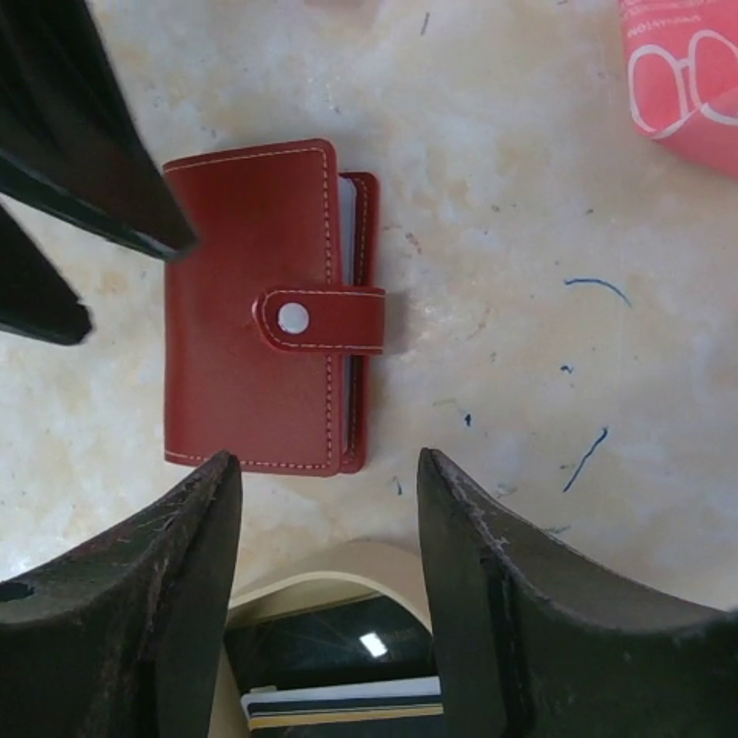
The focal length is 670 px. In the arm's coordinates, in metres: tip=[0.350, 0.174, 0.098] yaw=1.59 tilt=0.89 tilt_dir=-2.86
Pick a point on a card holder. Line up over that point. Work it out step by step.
Card holder: at (275, 303)
Spot straight below the gripper: (407, 430)
Error right in the image ≈ -0.035 m
Error up in the image ≈ 0.041 m
Image right, in the arm's axes = (cos(yaw), sin(yaw)) = (cos(1.59), sin(1.59)) = (-0.019, 1.000)
Image up, in the arm's axes = (-sin(yaw), cos(yaw)) = (-1.000, -0.019)
Move = error right × image right + error up × image up = -0.035 × (-0.019, 1.000) + 0.041 × (-1.000, -0.019) = (-0.040, -0.036) m
Target = tip + move = (0.350, 0.174) + (-0.040, -0.036) = (0.310, 0.138) m
Length of the move = √((-0.040)² + (-0.036)²) = 0.054 m
Lined up already (within 0.02 m)? 0.054 ≥ 0.02, so no
